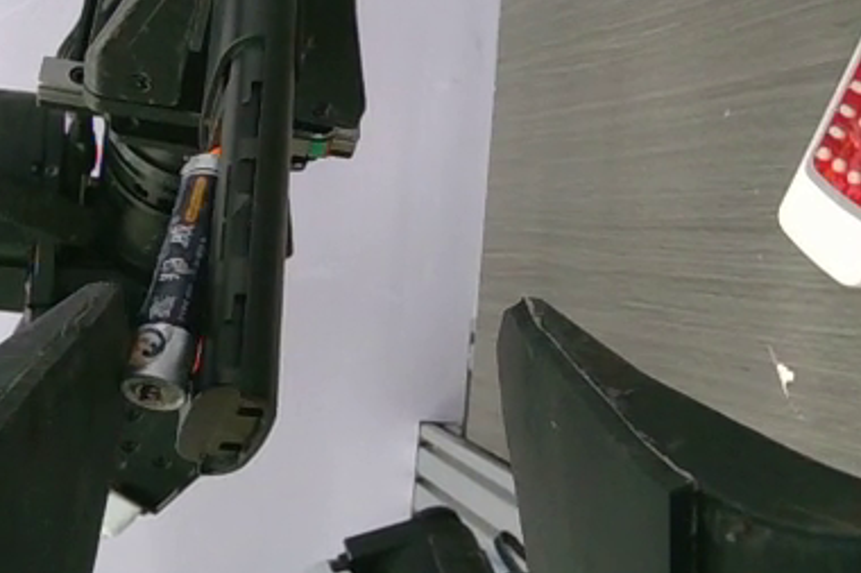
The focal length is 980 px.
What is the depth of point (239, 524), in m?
0.755
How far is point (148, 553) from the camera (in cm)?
73.9
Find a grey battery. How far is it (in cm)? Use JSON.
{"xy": [155, 383], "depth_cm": 14.0}
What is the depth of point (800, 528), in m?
0.063
